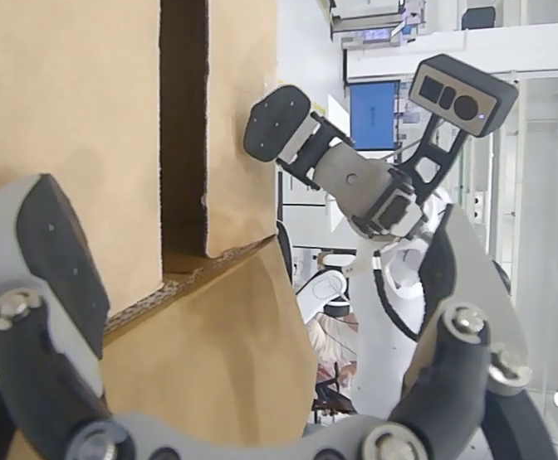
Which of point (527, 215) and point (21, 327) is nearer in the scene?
point (21, 327)

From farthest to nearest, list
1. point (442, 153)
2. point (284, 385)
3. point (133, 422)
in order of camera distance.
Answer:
point (442, 153) > point (284, 385) > point (133, 422)

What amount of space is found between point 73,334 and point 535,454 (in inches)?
3.42

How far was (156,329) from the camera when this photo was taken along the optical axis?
16.5 cm

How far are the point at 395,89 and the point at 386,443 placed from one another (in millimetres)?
8448

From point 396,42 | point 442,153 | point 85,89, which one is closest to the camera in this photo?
point 85,89

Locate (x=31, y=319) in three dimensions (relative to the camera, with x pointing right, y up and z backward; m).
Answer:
(-0.044, -0.016, -0.068)

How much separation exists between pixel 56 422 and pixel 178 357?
0.116 m

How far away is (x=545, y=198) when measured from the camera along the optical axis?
7.806 metres

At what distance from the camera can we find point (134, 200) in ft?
0.507

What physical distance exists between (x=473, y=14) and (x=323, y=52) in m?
3.302

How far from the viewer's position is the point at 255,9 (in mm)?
282

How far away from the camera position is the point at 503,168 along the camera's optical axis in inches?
316.26

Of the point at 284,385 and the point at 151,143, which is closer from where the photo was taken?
the point at 151,143

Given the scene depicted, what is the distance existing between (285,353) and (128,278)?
0.157 meters

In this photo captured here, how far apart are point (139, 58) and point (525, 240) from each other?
9249 millimetres

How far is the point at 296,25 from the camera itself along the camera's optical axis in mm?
3762

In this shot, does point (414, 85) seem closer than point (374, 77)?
Yes

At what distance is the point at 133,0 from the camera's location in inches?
5.45

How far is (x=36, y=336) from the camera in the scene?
67 millimetres

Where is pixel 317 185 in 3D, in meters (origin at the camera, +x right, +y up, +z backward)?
(0.030, 0.035, -0.307)

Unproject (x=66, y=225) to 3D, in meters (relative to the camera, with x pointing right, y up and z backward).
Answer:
(-0.050, 0.001, -0.090)

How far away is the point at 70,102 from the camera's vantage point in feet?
0.379
